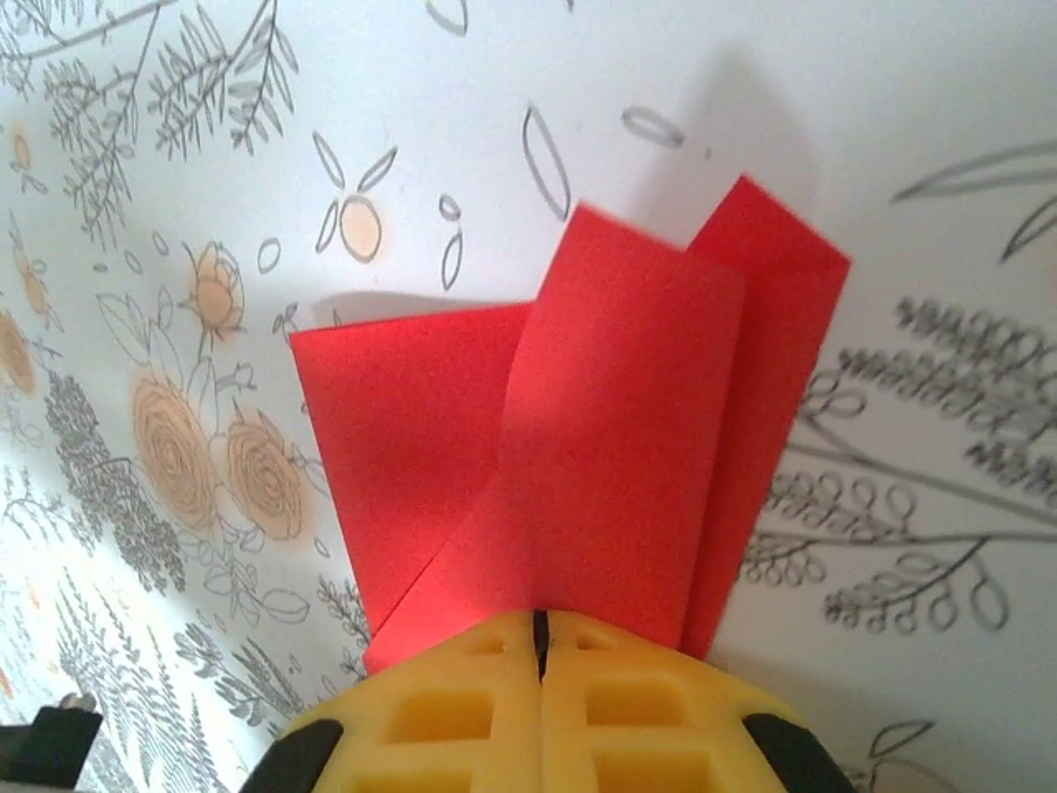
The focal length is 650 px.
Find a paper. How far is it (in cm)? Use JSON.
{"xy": [567, 503], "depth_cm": 8.1}
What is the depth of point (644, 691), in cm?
7.1
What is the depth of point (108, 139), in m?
0.14
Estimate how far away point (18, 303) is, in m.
0.20
